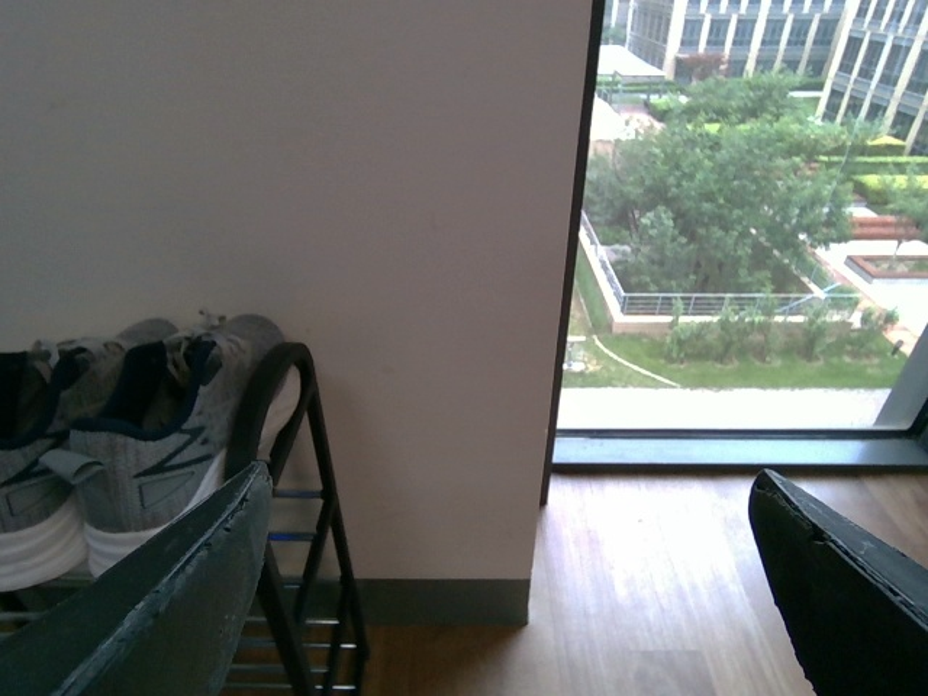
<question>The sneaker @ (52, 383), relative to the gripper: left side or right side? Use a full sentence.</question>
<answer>In the photo, the sneaker @ (52, 383) is found to the left of the gripper.</answer>
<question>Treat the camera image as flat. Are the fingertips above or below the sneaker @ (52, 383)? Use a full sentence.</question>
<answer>In the camera image, the fingertips are below the sneaker @ (52, 383).</answer>
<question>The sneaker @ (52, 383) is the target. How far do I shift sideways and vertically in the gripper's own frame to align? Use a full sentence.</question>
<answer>To line the gripper up with the sneaker @ (52, 383) in its own frame, it should move 11.3 in to the left and 5.5 in down.</answer>
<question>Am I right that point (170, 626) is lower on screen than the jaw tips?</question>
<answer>Yes.</answer>
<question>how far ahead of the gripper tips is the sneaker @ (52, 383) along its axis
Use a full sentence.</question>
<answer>Ignoring sideways offset, the sneaker @ (52, 383) is ahead of the fingertips along the tool axis by 9.7 in.</answer>
